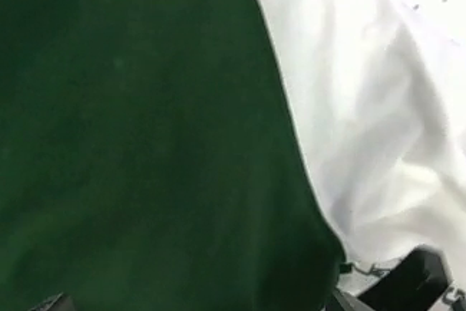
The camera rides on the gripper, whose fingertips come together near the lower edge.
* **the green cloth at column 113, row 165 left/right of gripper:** left
